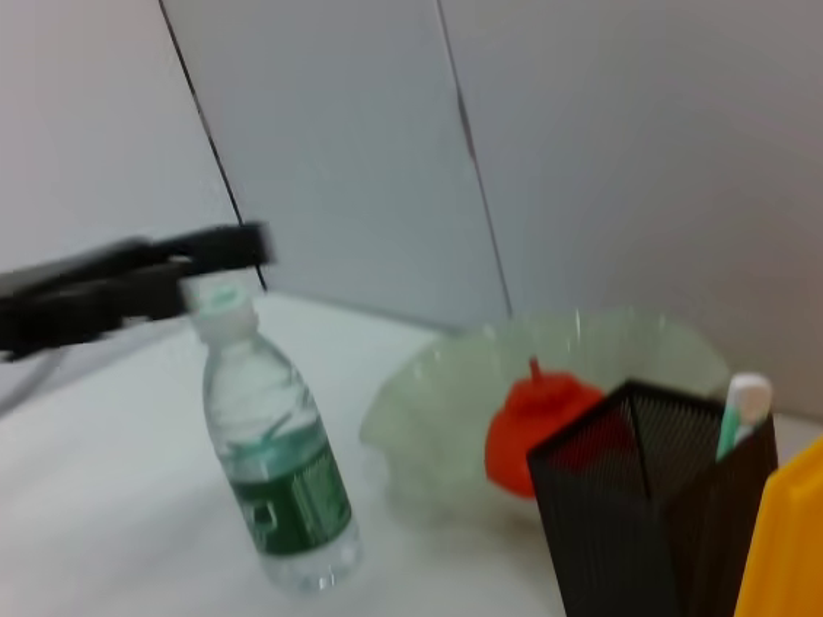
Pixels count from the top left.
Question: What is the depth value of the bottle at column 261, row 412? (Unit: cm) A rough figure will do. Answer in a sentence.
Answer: The z-distance from the camera to the bottle at column 261, row 412 is 46 cm.

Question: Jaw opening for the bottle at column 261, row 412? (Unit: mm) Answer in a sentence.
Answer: The bottle at column 261, row 412 has a width of 58 mm.

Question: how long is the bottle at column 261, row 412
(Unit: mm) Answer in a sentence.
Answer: The estimated length of the bottle at column 261, row 412 is 182 mm.

